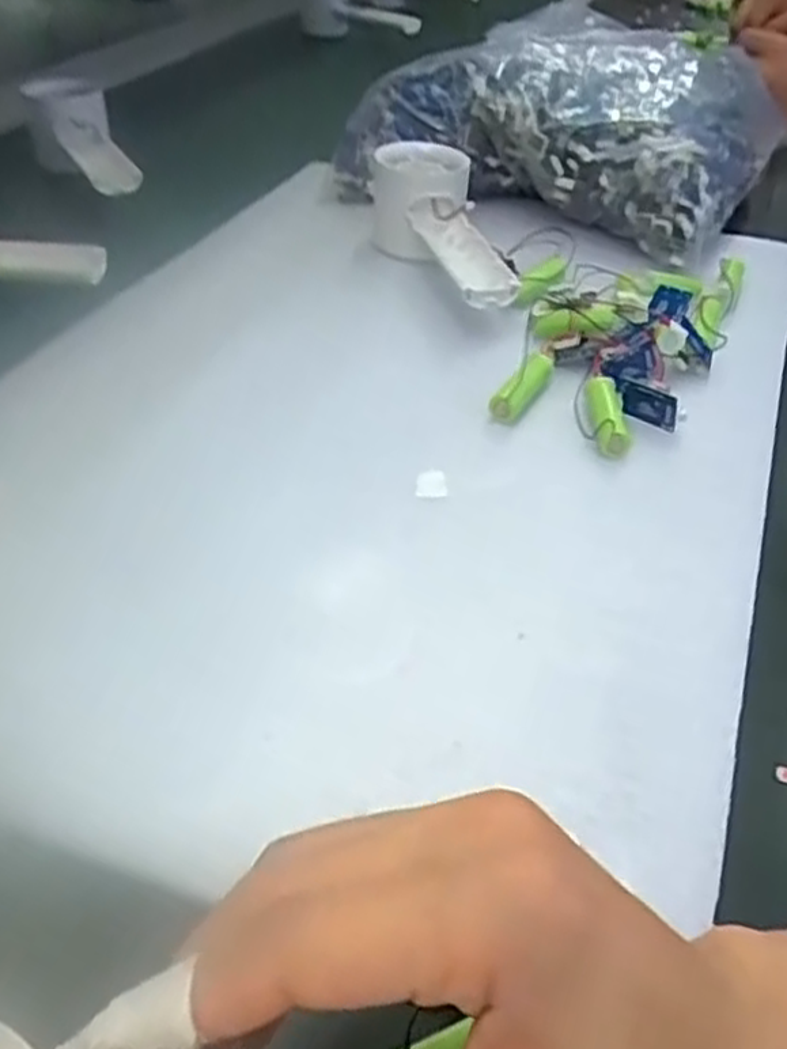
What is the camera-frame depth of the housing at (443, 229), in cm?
54.0
